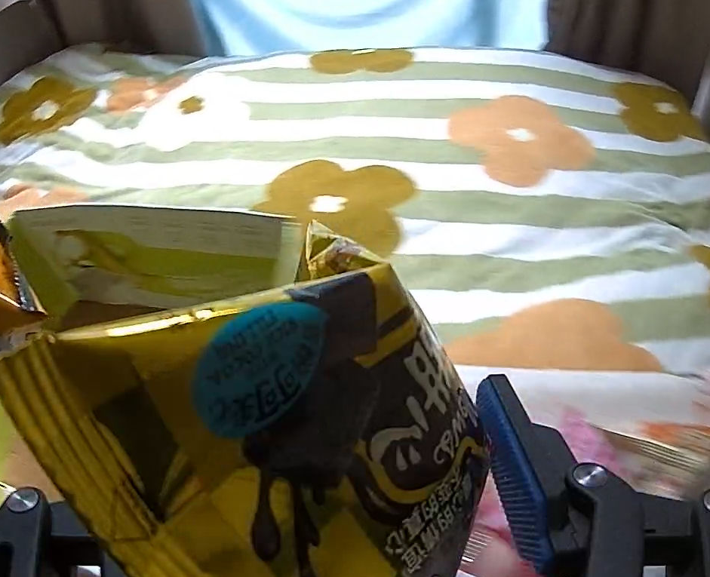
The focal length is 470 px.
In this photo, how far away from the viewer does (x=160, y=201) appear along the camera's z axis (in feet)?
2.42

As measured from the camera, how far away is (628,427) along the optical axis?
0.28 meters

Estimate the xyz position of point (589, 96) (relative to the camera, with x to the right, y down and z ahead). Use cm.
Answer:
(48.6, -39.5, 81.2)

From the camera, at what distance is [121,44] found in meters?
1.18

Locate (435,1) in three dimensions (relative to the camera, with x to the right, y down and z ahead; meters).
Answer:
(0.220, -0.793, 1.090)

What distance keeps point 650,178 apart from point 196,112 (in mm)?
888

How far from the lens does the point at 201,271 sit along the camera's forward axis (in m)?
0.33

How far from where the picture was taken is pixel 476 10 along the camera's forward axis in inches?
43.03

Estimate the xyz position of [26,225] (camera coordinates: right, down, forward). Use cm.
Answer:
(-30.5, -5.5, 34.7)

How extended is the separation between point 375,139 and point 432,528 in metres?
0.76

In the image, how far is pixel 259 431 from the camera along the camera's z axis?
63 millimetres

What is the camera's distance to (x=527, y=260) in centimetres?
59.7

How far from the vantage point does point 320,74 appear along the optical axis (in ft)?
3.04

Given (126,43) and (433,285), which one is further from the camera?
(126,43)

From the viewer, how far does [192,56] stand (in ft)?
4.07

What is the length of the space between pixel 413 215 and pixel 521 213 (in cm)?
16.3

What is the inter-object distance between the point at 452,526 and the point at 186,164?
2.708 feet

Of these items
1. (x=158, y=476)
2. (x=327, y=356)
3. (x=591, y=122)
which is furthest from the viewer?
(x=591, y=122)

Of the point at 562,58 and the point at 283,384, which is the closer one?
the point at 283,384

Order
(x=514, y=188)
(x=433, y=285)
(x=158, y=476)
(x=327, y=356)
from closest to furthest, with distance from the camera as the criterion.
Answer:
(x=158, y=476), (x=327, y=356), (x=433, y=285), (x=514, y=188)

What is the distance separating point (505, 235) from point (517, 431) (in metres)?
0.57

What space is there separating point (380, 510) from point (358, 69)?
0.99 m
